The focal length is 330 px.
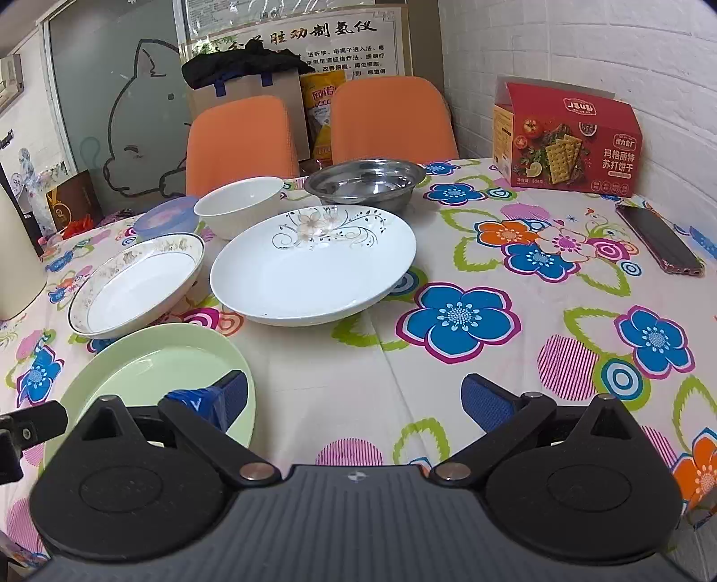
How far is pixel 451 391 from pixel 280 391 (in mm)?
107

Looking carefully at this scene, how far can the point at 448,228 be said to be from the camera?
34.8 centimetres

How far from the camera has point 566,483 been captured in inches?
1.77

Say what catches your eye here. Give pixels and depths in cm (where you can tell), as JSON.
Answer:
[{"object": "gold-rimmed white plate", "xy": [135, 287], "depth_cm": 32.1}, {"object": "phone", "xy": [659, 240]}, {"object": "white bowl", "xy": [240, 204]}, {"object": "flower-painted white plate", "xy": [314, 264], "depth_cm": 31.6}, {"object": "steel bowl", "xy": [365, 181], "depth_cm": 41.4}, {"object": "red cracker box", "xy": [567, 139], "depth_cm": 36.7}]

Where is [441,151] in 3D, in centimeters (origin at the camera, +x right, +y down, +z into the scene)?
(24.4, -42.2, 91.4)

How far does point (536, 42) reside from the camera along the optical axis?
0.53m

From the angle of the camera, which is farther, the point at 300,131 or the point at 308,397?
the point at 300,131

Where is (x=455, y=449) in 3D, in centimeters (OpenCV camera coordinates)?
(5.1, 8.4, 16.1)

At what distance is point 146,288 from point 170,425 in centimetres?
31.0

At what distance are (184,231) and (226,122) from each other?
649mm

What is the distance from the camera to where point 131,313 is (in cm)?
28.4

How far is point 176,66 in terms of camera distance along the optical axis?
1.06 metres

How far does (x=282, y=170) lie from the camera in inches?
34.24

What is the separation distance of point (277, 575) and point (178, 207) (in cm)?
48.2

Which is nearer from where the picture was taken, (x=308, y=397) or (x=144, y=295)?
(x=308, y=397)

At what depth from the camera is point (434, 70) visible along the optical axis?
1.17 metres

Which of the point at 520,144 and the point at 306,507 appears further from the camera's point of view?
the point at 520,144

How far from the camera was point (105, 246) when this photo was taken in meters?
0.45
